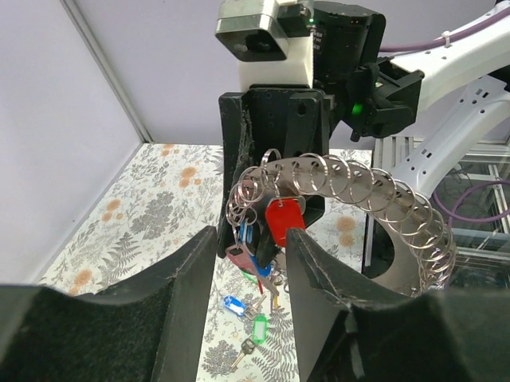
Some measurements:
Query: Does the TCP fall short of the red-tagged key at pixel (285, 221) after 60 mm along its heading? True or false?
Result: False
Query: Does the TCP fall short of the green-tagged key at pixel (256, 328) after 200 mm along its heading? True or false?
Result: False
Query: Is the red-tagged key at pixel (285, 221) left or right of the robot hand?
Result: Right
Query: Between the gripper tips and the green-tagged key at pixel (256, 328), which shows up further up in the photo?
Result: The gripper tips
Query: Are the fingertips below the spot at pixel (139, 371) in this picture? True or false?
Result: False
